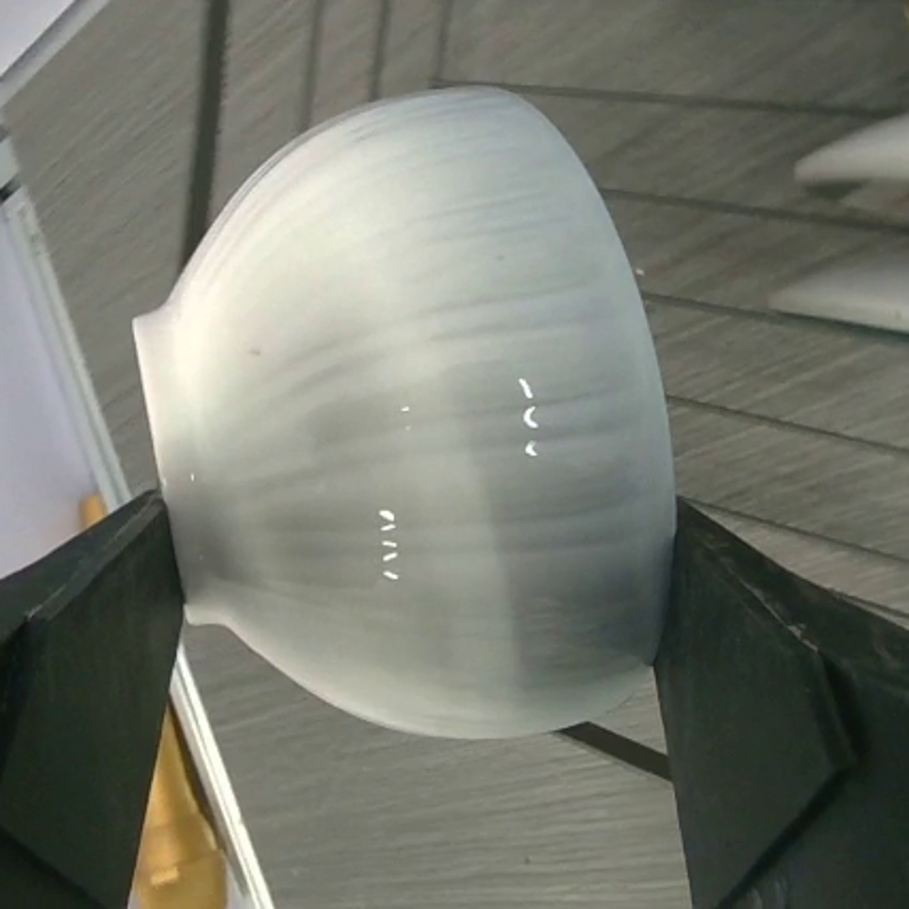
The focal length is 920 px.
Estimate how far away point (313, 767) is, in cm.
41.5
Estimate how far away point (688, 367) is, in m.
0.305
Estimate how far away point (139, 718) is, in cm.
12.0
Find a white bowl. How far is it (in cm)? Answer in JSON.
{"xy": [405, 397], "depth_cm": 11.6}
